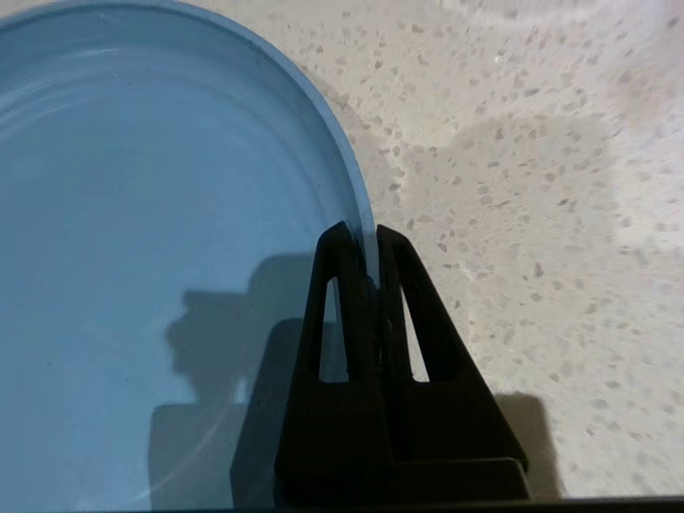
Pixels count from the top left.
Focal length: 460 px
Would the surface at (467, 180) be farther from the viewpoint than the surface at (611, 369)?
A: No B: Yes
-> B
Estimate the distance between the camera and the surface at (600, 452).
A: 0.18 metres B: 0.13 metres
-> B
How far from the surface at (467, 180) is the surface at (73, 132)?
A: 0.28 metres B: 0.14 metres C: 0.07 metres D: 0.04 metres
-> B
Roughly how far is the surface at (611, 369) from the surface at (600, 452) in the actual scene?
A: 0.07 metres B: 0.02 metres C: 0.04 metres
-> B
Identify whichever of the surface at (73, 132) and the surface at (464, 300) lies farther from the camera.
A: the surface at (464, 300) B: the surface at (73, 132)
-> B
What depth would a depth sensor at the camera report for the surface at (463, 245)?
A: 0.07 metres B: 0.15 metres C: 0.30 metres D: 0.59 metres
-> B
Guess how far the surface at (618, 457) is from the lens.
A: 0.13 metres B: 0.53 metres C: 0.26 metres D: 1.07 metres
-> A
